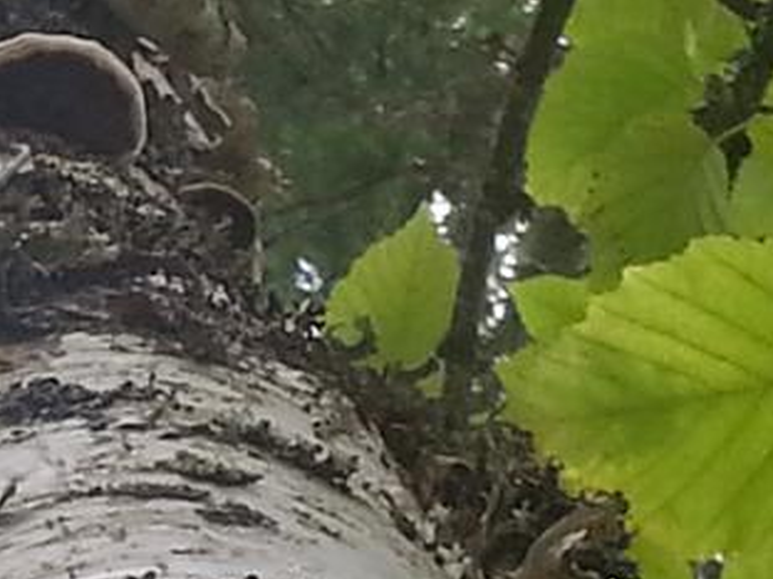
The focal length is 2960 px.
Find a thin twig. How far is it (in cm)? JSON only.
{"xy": [531, 80], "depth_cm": 121.6}
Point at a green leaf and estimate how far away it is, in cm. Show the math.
Pixel: (397, 295)
Edges: (370, 360), (432, 216)
Apparent span = √((432 - 370)² + (360 - 216)²) = 157 px
Real span ≈ 6.6 cm
Depth = focal length · real span / apparent span = 2960 · 6.6 / 157 = 124.4 cm
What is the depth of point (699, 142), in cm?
104.6
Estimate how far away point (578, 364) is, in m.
0.802
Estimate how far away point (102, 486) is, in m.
1.051
